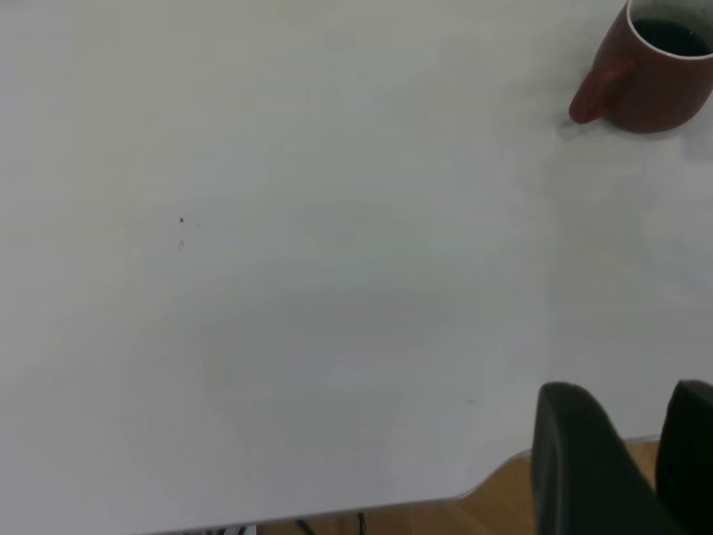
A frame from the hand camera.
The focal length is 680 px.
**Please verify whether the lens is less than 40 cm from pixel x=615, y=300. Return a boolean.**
false

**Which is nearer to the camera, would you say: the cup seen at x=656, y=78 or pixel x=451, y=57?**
the cup seen at x=656, y=78

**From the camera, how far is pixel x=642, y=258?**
52.7 cm

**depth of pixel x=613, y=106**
56.5 cm

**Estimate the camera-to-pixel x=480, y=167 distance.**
56.6 cm

